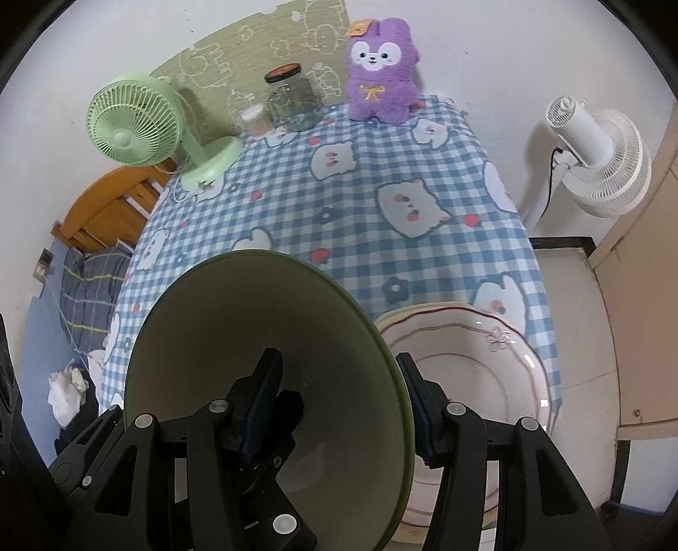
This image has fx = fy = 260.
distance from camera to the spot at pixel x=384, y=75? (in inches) Around 13 in.
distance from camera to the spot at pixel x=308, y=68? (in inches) Around 15 in.
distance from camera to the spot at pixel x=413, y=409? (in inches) Around 3 in.
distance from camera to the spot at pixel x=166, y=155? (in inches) Around 15 in.
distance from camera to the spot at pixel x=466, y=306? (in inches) Around 8 in.
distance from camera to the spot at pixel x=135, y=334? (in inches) Around 14 in.
